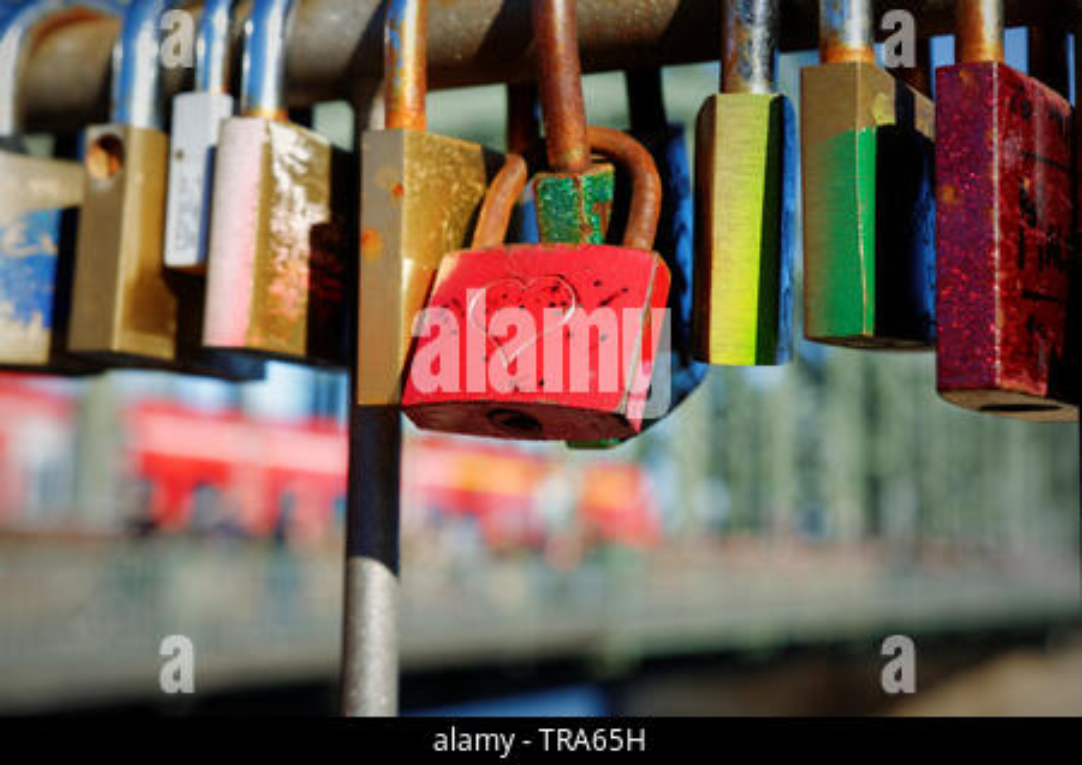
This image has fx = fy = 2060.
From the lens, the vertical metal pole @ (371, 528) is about thirty-four centimetres away.
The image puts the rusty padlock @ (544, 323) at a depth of thirty-one centimetres.
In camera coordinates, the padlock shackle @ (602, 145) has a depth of thirty-five centimetres.
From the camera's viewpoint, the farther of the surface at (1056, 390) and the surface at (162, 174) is the surface at (162, 174).
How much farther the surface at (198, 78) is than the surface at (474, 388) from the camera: six centimetres.
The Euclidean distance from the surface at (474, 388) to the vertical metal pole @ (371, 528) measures four centimetres.
